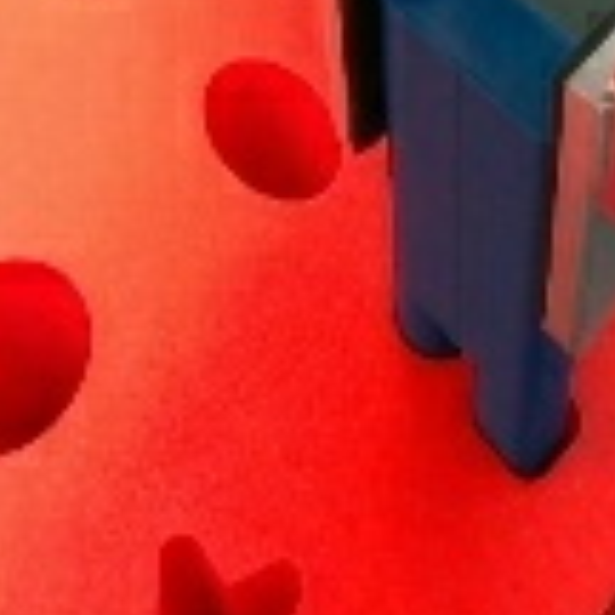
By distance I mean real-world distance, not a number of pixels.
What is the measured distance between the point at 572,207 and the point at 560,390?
0.045 metres

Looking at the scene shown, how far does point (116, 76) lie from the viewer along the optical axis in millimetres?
217

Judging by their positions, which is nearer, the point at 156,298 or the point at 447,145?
the point at 447,145

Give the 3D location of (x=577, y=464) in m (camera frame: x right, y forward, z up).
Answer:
(0.053, 0.167, -0.023)

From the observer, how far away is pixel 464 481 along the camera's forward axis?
167 millimetres

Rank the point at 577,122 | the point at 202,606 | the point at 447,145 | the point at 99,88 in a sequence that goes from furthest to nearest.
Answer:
1. the point at 99,88
2. the point at 202,606
3. the point at 447,145
4. the point at 577,122

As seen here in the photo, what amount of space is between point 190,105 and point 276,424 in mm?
67

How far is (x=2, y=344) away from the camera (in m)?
0.206

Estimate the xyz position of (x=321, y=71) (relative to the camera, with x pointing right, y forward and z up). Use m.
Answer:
(0.004, 0.214, 0.042)

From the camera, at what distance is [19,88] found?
0.216 metres

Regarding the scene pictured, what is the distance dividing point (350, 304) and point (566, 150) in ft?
0.252

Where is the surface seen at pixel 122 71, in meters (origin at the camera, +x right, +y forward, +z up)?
(-0.042, 0.217, 0.041)

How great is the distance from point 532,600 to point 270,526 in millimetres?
49

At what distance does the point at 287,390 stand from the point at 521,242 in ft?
0.200

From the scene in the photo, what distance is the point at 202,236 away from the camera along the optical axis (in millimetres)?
195

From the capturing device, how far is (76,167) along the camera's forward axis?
0.672ft

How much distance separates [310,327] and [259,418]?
0.019 meters

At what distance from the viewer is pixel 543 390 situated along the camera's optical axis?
0.154m

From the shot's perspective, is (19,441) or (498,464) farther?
(19,441)

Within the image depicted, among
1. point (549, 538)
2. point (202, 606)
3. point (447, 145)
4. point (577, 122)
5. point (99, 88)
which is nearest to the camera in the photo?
point (577, 122)

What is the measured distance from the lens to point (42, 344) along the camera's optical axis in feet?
0.686

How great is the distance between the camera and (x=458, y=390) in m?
0.175

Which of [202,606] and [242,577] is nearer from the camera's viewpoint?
[242,577]
